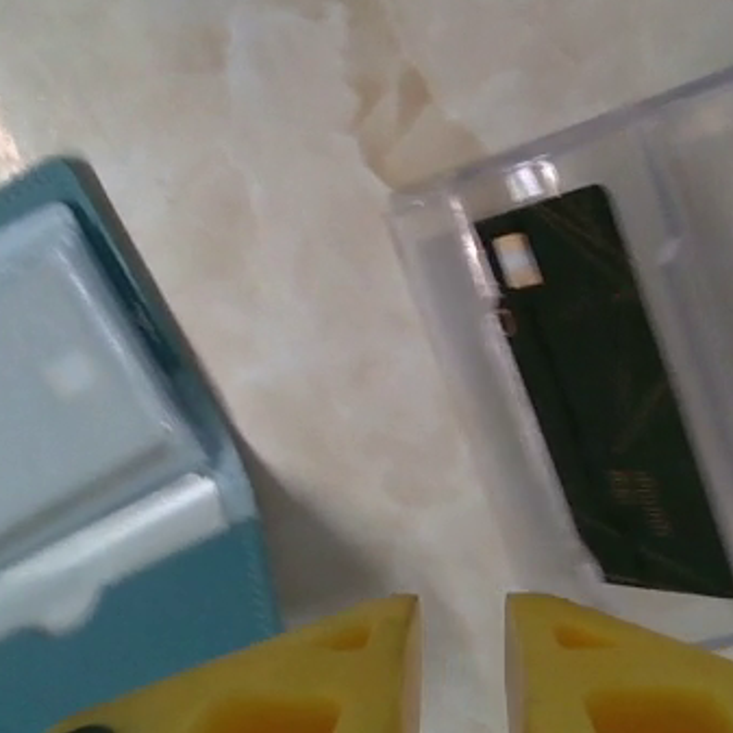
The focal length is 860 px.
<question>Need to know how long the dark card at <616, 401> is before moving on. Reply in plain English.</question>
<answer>The object referred to as the dark card at <616, 401> is roughly 84 millimetres long.</answer>
